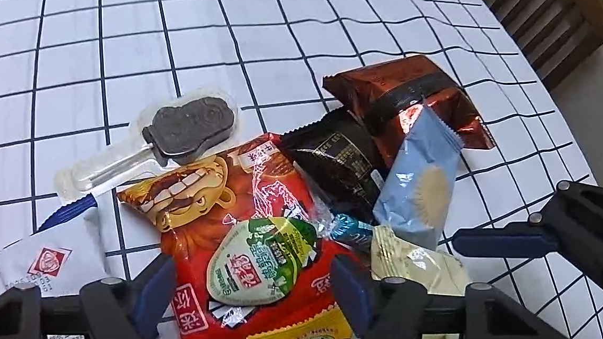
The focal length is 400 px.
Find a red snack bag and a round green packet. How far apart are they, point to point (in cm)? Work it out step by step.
Red snack bag: pixel (201, 199), depth ≈ 18.0 cm
Round green packet: pixel (257, 263), depth ≈ 16.0 cm
Gap in the image plane ≈ 3.6 cm
Depth gap = 18.0 - 16.0 = 2.0 cm
Distance = √(gap in the image plane² + depth gap²) = √(3.6² + 2.0²) = 4.1 cm
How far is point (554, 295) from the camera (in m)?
0.222
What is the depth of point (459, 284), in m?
0.161
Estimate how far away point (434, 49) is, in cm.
31.3
